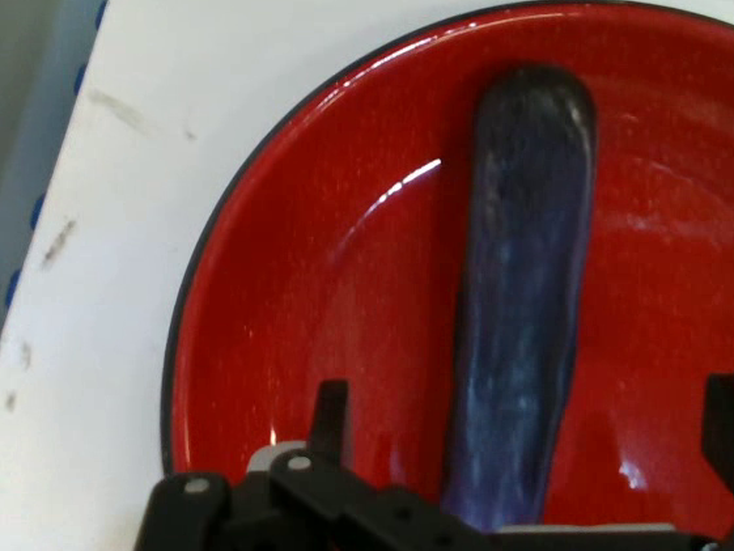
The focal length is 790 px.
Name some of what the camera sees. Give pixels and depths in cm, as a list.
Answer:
- eggplant [527, 275]: 22.3 cm
- red plate [310, 316]: 25.7 cm

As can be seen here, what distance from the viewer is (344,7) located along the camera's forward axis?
0.978 feet

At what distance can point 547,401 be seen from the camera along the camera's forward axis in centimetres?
21.9

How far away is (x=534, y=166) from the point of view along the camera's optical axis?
23.0cm

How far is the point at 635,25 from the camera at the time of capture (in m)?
0.245

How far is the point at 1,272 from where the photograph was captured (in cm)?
55.3

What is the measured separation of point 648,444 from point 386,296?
93mm

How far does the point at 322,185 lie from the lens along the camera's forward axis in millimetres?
258

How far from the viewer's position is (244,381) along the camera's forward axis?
0.244 meters

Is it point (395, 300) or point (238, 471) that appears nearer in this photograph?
point (238, 471)

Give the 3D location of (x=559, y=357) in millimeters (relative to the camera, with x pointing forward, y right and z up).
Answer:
(220, 54, -23)

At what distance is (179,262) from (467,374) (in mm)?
110

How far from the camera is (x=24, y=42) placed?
59.9 cm

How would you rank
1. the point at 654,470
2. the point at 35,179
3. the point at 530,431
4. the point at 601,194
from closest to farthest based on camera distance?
the point at 530,431
the point at 654,470
the point at 601,194
the point at 35,179

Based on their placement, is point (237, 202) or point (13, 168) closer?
point (237, 202)

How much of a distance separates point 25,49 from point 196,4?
35.8 centimetres

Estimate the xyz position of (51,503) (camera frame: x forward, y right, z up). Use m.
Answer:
(0.251, -0.098, -0.071)

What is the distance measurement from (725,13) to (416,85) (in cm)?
12.3
